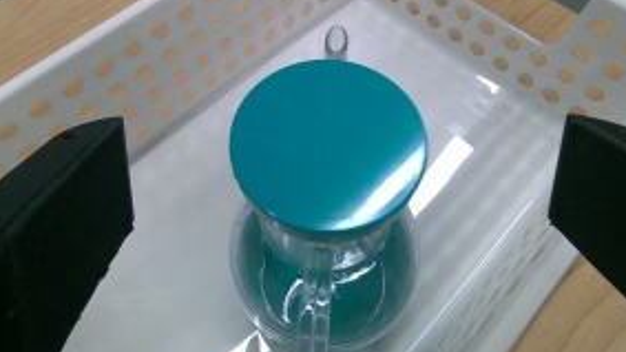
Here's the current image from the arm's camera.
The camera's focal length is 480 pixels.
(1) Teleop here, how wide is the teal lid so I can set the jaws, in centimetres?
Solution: around 4.1 cm
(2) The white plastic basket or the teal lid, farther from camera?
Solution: the white plastic basket
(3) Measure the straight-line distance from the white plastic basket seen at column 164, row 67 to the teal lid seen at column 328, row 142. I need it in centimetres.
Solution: around 13.2 cm
